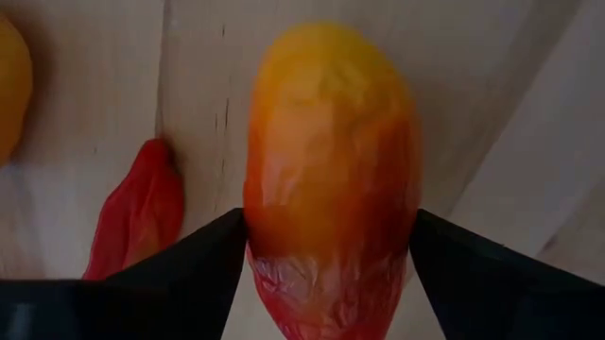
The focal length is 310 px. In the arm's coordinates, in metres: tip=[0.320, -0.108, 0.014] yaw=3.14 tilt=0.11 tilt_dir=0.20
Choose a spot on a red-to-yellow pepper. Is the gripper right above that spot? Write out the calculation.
Red-to-yellow pepper: pixel (330, 132)
Spot straight below the gripper: (332, 226)
Error right in the picture ≈ -0.001 m
Error up in the picture ≈ 0.039 m
Picture right, in the arm's axes = (cos(yaw), sin(yaw)) = (cos(3.14), sin(3.14)) = (-1.000, 0.002)
Picture up, in the arm's axes = (-sin(yaw), cos(yaw)) = (-0.002, -1.000)
Move = error right × picture right + error up × picture up = -0.001 × (-1.000, 0.002) + 0.039 × (-0.002, -1.000) = (0.001, -0.039) m
Goal = tip + move = (0.320, -0.108) + (0.001, -0.039) = (0.321, -0.147) m
Length of the move = √(0.001² + (-0.039)²) = 0.039 m
Lined up (within 0.02 m)? 0.039 ≥ 0.02, so no
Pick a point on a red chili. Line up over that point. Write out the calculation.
Red chili: pixel (132, 217)
Spot straight below the gripper: (332, 226)
Error right in the picture ≈ -0.084 m
Error up in the picture ≈ -0.005 m (measured parallel to the ground, though from here the point appears above the landing spot)
Picture right, in the arm's axes = (cos(yaw), sin(yaw)) = (cos(3.14), sin(3.14)) = (-1.000, 0.002)
Picture up, in the arm's axes = (-sin(yaw), cos(yaw)) = (-0.002, -1.000)
Move = error right × picture right + error up × picture up = -0.084 × (-1.000, 0.002) + (-0.005) × (-0.002, -1.000) = (0.084, 0.005) m
Goal = tip + move = (0.320, -0.108) + (0.084, 0.005) = (0.404, -0.103) m
Length of the move = √(0.084² + 0.005²) = 0.084 m
Already lined up (within 0.02 m)? 0.084 ≥ 0.02, so no
